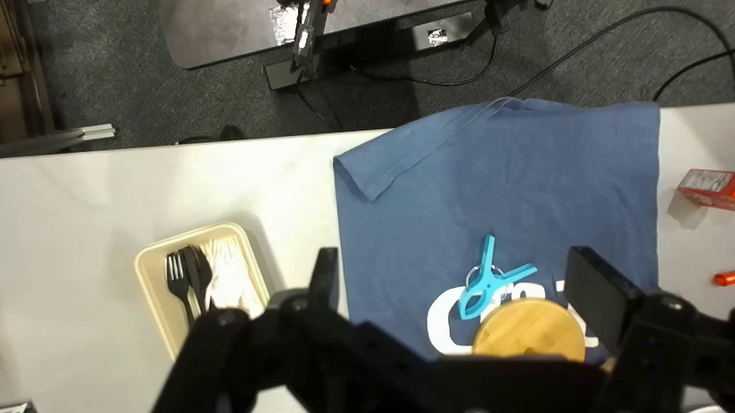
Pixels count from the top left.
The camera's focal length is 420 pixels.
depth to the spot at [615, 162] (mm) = 582
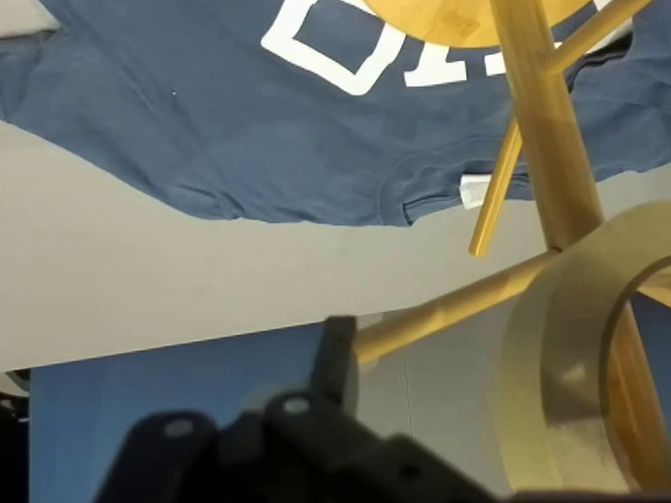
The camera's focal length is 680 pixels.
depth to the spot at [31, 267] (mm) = 670
